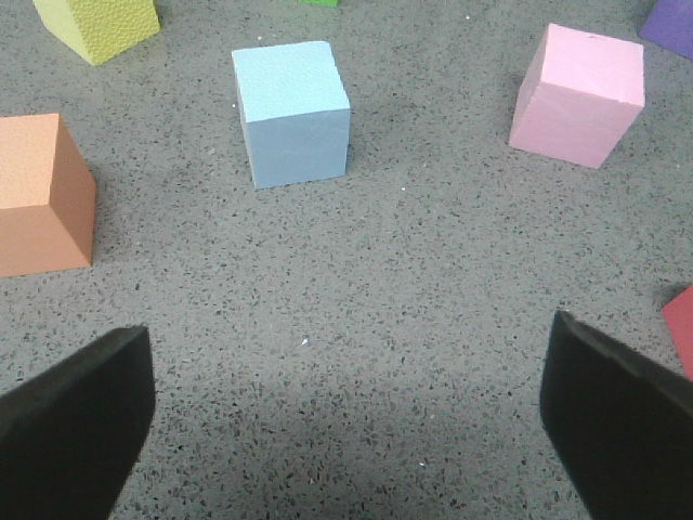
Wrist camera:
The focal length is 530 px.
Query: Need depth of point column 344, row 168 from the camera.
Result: 34.4 cm
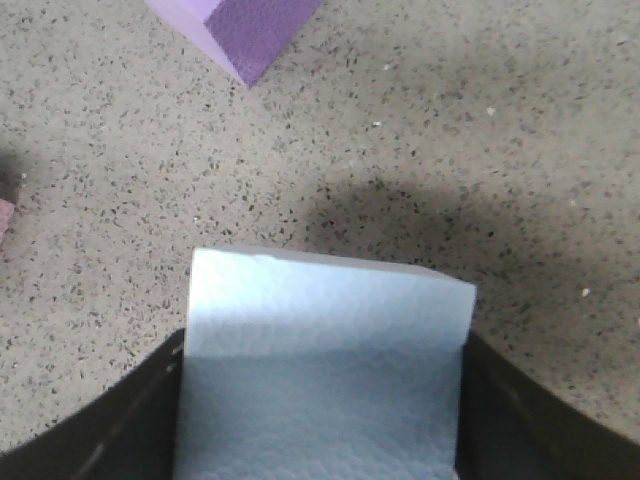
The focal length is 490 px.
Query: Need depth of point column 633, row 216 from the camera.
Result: 19.8 cm
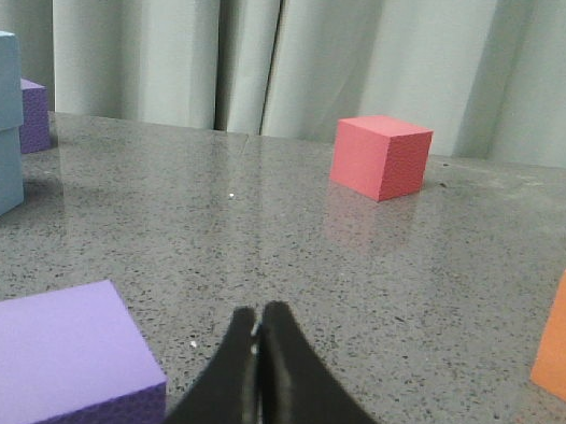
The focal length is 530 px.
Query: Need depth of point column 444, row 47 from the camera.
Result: 59.5 cm
